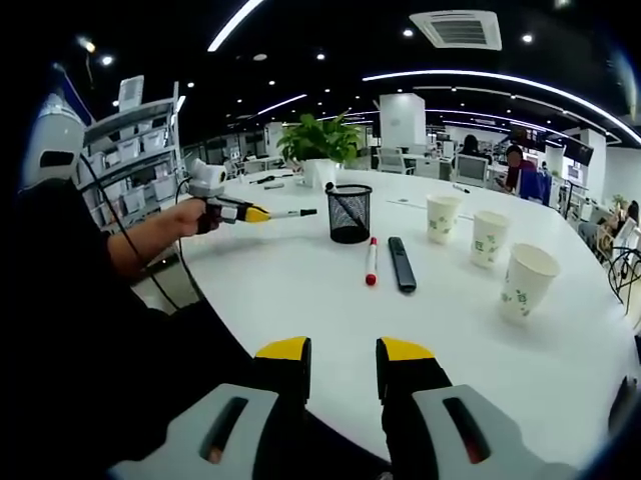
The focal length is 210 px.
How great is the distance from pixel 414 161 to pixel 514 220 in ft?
10.044

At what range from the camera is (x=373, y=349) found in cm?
19.0

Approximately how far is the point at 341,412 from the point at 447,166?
3490mm

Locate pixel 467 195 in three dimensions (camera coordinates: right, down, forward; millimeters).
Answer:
(539, -204, 739)

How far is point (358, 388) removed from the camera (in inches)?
5.97

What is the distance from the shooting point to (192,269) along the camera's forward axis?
1.104ft

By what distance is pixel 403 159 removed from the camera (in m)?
3.078

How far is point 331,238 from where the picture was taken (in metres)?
0.425

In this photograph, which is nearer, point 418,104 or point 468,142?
point 468,142

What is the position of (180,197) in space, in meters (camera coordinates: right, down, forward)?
(-1.193, -0.361, 1.260)

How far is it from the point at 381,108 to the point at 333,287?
226.56 inches

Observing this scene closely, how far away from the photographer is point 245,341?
0.200 metres

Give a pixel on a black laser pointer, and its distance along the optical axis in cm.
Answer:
(401, 263), 30.6 cm

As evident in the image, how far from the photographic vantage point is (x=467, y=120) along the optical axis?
4.550 m

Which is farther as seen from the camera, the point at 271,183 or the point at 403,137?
the point at 403,137

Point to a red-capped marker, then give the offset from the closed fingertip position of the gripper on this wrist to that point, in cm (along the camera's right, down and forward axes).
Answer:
[372, 261], offset (4.2, -2.9, 19.2)

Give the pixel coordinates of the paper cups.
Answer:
(527, 279)

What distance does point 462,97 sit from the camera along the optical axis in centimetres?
396.5

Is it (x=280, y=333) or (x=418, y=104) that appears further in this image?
(x=418, y=104)

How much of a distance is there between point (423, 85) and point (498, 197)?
5.030 m
